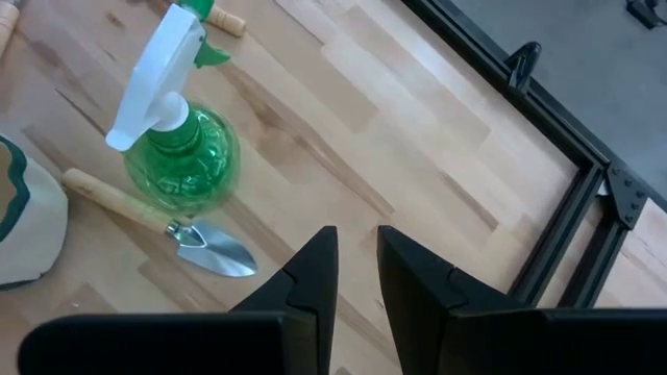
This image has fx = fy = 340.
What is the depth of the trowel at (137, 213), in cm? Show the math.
Real size: about 17.3 cm
Edges: (62, 179), (256, 268)
Size in the image = sqrt((256 - 62)^2 + (268 - 179)^2) = 213 px
Depth = focal length * real size / size in the image = 340 * 17.3 / 213 = 27.6 cm
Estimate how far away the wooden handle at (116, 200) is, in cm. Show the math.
Real size: about 9.0 cm
Edges: (63, 174), (166, 225)
Size in the image = sqrt((166 - 63)^2 + (225 - 174)^2) = 115 px
Depth = focal length * real size / size in the image = 340 * 9.0 / 115 = 26.6 cm
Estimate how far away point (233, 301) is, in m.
0.291
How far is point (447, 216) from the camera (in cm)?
36.1
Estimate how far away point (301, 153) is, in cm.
34.2
